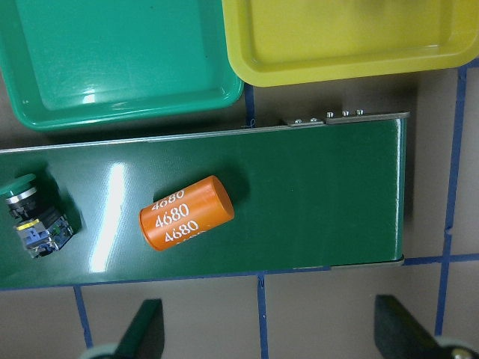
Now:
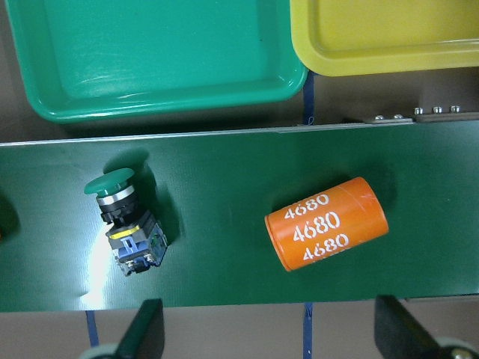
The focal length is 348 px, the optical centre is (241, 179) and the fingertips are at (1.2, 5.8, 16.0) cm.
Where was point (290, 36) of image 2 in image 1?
[226, 54]
